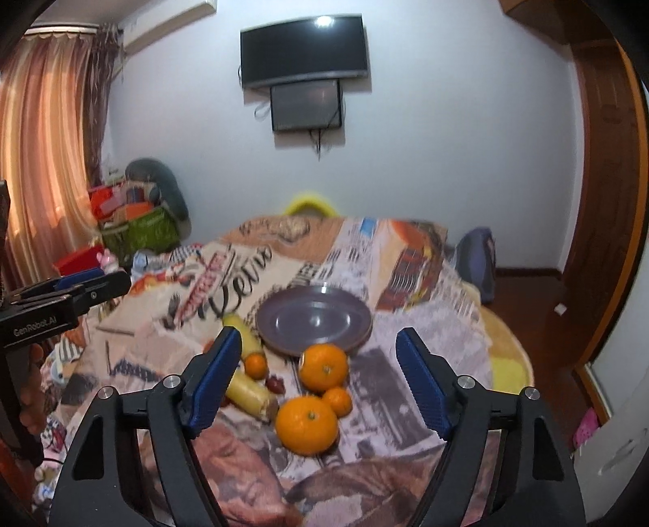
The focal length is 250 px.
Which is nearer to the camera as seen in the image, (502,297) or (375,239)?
(375,239)

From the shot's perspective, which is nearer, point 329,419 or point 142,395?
point 142,395

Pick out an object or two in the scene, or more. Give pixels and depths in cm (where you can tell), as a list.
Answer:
- television [304,51]
- desk [426,308]: 43.3 cm

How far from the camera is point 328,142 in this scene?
4.325 ft

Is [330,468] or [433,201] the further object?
[433,201]

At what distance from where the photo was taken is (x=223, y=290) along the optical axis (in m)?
0.499

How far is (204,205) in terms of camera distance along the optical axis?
1.587 m

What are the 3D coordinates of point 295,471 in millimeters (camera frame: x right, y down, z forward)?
(-21, 200, 187)

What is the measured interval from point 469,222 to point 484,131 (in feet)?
2.010

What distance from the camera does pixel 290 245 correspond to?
0.690 metres

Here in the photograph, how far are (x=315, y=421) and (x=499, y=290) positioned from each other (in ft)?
5.687

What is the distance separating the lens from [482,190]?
1288 mm

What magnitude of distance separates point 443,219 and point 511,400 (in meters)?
1.595

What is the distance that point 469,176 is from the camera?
126.6 cm

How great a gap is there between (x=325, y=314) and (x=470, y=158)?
4.653 feet

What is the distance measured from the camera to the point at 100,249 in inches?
32.78

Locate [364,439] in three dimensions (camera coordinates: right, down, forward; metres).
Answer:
(0.054, 0.192, 0.231)

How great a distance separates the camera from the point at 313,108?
116.4cm
